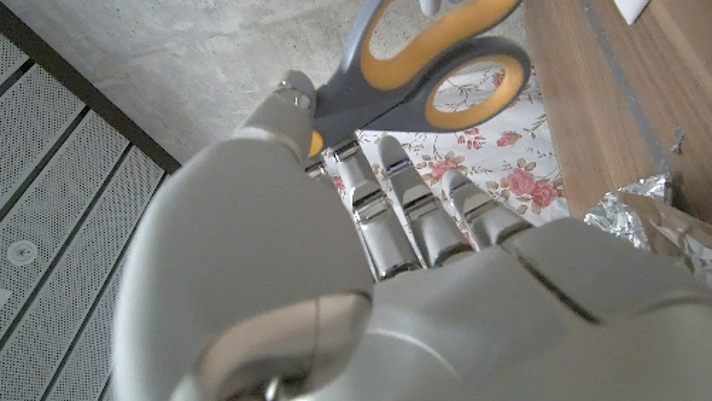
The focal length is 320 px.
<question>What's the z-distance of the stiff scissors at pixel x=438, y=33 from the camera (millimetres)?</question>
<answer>Roughly 124 mm</answer>
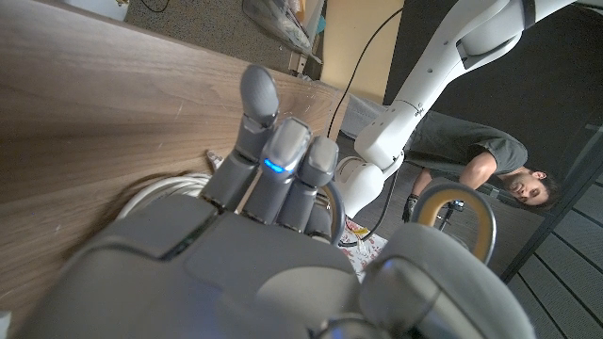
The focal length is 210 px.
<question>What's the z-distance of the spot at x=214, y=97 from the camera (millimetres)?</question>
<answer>Roughly 238 mm</answer>
